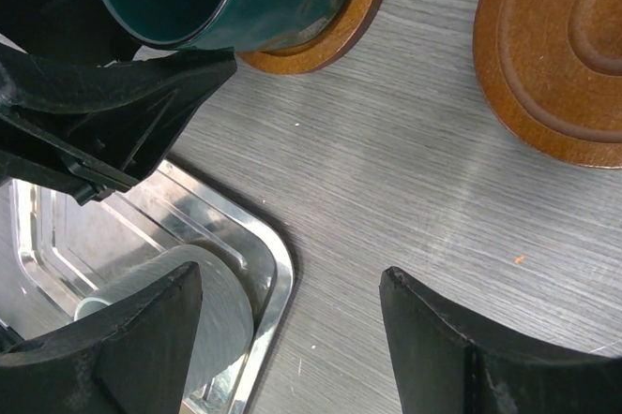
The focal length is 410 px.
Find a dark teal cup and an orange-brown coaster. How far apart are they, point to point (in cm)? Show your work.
Dark teal cup: pixel (174, 22), depth ≈ 17.2 cm
Orange-brown coaster: pixel (588, 57), depth ≈ 15.5 cm
Difference across the image ≈ 16.7 cm
Depth difference = 17.2 − 15.5 = 1.7 cm
Distance = √(difference across the image² + depth difference²) = √(16.7² + 1.7²) = 16.8 cm
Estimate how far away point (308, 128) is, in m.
0.237
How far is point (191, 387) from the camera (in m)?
0.270
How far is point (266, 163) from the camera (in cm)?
26.0
